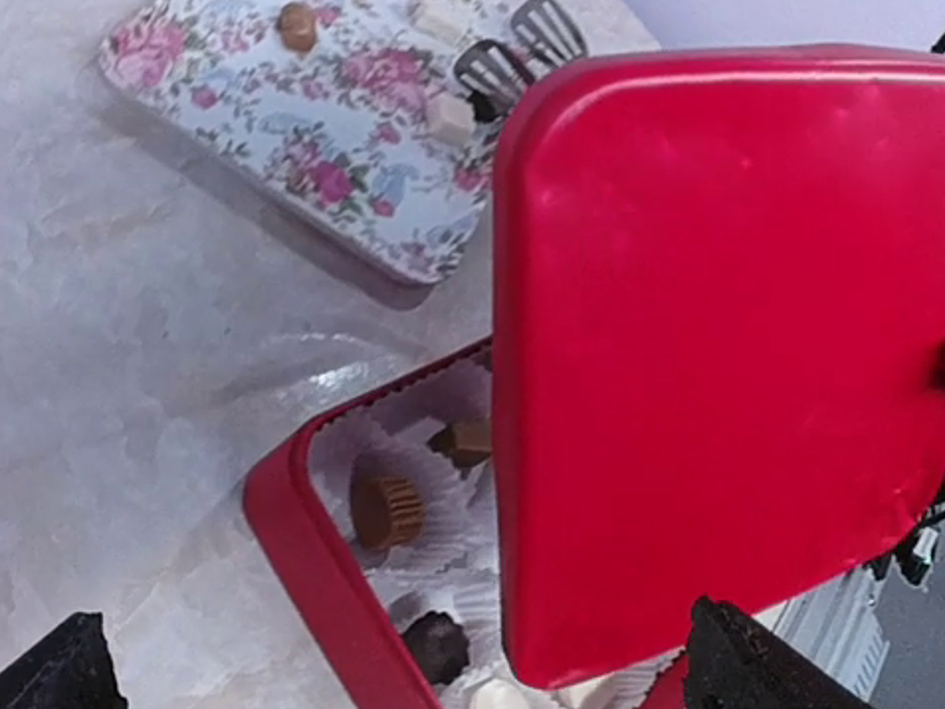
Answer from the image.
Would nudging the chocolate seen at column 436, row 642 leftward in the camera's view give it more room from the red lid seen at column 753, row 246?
yes

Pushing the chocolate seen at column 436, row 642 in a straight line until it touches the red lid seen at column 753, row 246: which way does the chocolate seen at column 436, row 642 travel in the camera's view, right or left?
right

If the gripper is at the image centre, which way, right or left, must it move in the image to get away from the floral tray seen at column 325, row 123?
right

